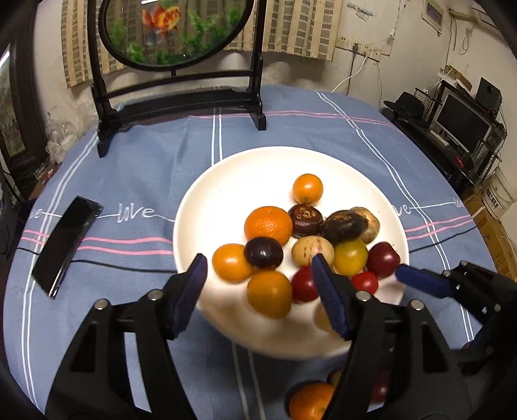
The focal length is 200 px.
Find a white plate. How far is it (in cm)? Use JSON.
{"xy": [254, 178], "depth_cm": 25.6}
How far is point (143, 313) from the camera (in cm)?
6.0
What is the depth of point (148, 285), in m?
0.166
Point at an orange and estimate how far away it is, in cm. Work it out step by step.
Location: (270, 220)
Edges: (245, 220), (292, 228)
Size in pixels = √((292 − 245)² + (228 − 220)²) = 48 px
Physical size ≈ 4.4 cm
Depth = focal length × physical size / size in pixels = 200 × 4.4 / 48 = 18.3 cm
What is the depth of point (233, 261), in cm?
15.7
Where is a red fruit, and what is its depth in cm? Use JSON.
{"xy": [304, 288], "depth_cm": 15.1}
